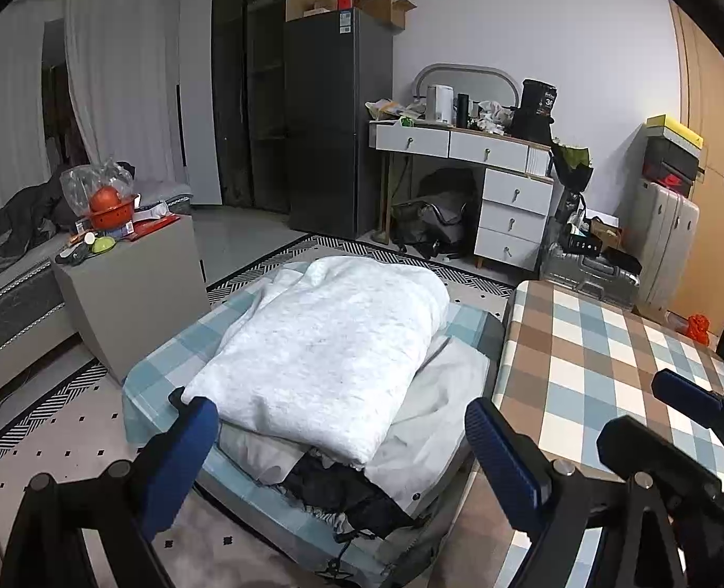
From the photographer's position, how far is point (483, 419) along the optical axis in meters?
0.091

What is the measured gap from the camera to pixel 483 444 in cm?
8.8

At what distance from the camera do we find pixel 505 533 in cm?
19.4

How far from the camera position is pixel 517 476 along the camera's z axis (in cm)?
6.5

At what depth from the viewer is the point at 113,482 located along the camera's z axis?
0.051m

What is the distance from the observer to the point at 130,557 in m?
0.033

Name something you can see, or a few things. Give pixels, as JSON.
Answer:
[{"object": "grey cabinet", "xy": [130, 291]}, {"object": "dark fridge", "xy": [334, 123]}, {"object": "folded white garment", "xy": [324, 349]}, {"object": "white desk", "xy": [492, 176]}, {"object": "blue checked cover", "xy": [156, 369]}, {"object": "black garment", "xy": [340, 490]}]

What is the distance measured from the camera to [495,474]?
77 millimetres

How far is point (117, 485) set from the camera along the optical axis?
1.98 inches
